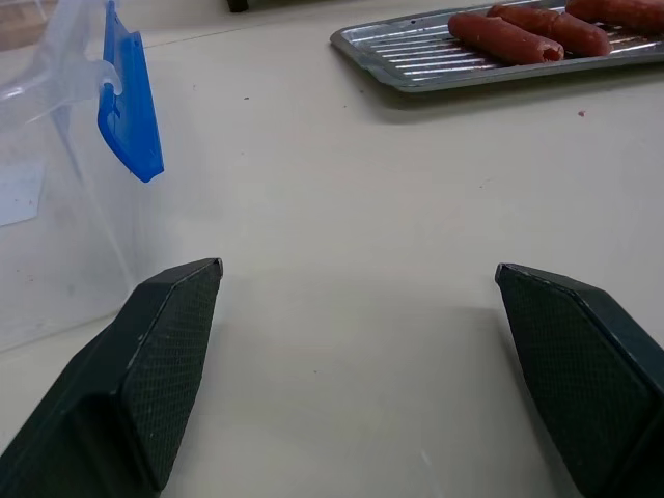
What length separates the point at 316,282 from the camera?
0.12 metres

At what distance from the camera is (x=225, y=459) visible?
0.08 m

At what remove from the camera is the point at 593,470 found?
6.4cm

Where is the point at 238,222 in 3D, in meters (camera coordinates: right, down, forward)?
(-0.030, -0.010, 0.138)

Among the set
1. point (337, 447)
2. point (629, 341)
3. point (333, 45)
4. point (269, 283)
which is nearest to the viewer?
point (629, 341)

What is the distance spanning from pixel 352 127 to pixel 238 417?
0.445 ft

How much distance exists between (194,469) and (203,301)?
1.32 inches

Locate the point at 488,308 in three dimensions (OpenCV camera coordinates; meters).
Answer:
(0.042, 0.015, 0.107)

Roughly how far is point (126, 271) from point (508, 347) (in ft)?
0.35

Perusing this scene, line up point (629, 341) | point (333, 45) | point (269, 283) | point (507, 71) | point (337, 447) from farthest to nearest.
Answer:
point (333, 45) > point (507, 71) > point (269, 283) > point (337, 447) > point (629, 341)

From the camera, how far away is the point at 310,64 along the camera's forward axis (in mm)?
244

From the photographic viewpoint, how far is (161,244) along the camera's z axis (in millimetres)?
129

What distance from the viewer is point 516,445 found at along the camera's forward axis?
0.08 meters

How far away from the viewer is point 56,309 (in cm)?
11.3

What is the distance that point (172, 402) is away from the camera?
0.234 ft

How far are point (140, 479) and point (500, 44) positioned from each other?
0.824 ft

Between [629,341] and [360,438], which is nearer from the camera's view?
[629,341]

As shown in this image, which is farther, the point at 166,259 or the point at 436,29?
the point at 436,29

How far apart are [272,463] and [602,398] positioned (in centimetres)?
6.0

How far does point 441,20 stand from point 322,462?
29.3 centimetres

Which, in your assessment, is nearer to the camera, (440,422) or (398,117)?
(440,422)

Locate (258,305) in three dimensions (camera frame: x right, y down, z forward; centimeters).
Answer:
(-1.9, 1.4, 11.1)

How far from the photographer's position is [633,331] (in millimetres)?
64
